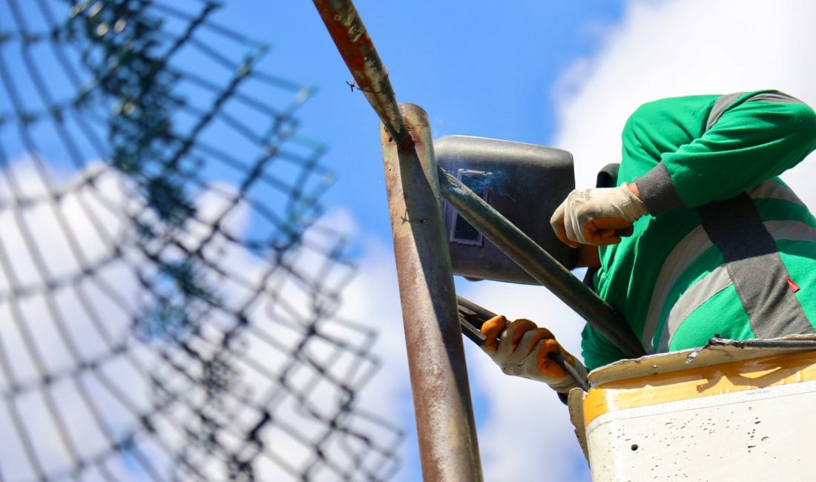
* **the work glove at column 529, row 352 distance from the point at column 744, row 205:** 0.54m.
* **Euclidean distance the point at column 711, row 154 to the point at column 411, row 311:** 0.61m.
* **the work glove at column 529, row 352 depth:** 2.86m.
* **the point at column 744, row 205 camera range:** 2.59m.
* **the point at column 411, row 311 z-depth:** 2.38m.
